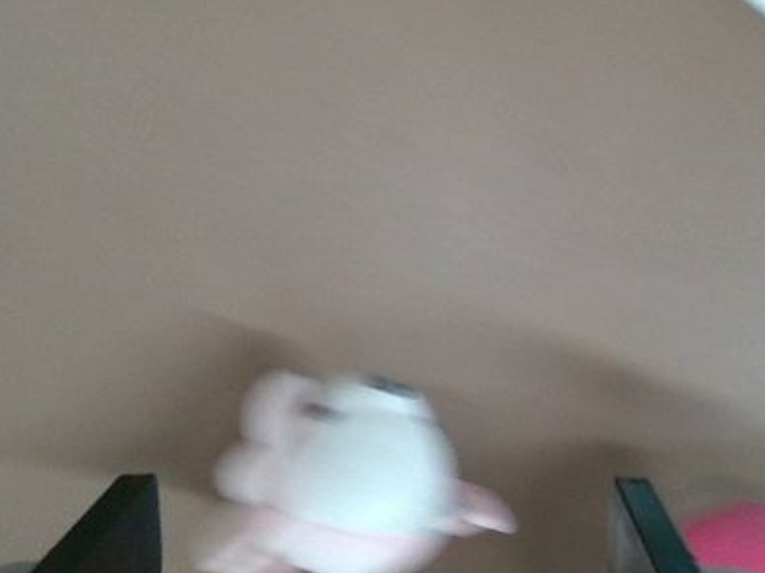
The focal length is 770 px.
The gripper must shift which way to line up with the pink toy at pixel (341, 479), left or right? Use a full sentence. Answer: Measured against the claw, the pink toy at pixel (341, 479) lies left.
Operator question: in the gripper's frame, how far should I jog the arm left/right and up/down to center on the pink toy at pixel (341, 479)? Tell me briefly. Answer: Move the gripper 1.5in to the left and 3.3in down.
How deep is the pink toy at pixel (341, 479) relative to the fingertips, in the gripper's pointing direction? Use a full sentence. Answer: The forward distance from the fingertips along the approach axis to the pink toy at pixel (341, 479) is 8.7in.
